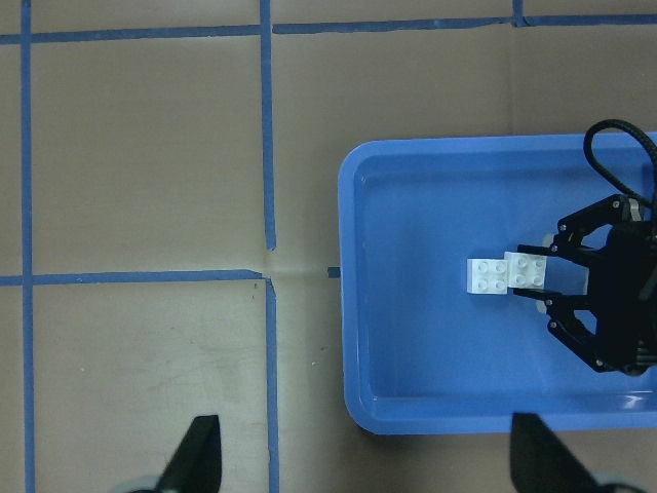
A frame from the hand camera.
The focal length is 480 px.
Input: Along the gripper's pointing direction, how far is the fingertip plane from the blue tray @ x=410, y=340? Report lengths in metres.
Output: ~0.293 metres
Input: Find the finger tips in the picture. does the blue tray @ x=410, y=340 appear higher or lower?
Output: higher
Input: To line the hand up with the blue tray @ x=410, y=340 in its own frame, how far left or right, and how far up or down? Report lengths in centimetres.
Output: 6.1 centimetres right, 6.4 centimetres down
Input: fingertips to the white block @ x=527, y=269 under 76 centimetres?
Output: yes
